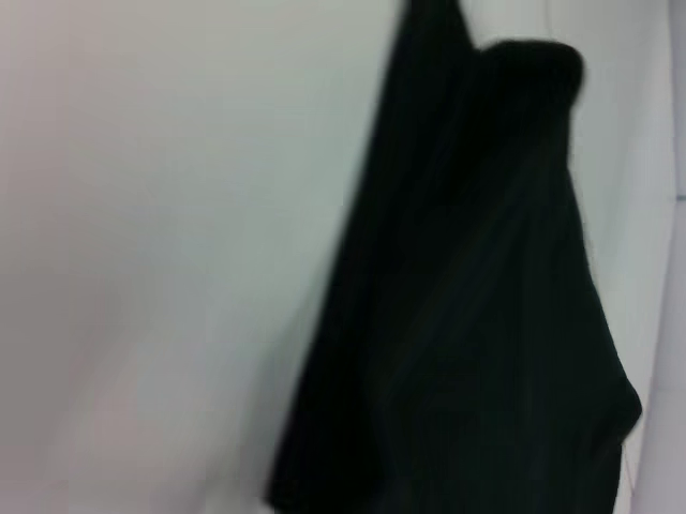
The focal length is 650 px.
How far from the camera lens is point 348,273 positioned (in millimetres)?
220

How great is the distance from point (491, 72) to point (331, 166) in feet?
0.42

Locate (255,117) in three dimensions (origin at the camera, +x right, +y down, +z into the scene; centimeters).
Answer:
(-2.1, -3.8, 17.2)

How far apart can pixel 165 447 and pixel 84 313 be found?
0.04 metres

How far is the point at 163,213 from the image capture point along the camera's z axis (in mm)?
148

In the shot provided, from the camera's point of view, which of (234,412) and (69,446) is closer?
(69,446)

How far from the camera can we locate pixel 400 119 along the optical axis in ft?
0.80

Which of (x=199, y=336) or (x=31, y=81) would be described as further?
(x=199, y=336)

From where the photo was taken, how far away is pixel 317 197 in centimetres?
20.0

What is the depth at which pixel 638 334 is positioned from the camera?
33.10 inches

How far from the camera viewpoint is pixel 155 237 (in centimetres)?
14.6

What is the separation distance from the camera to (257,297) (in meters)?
0.18

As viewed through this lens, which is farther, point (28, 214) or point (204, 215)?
point (204, 215)

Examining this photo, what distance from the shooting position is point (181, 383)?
0.513 ft

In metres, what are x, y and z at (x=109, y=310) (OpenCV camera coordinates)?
(-0.047, 0.010, 0.137)
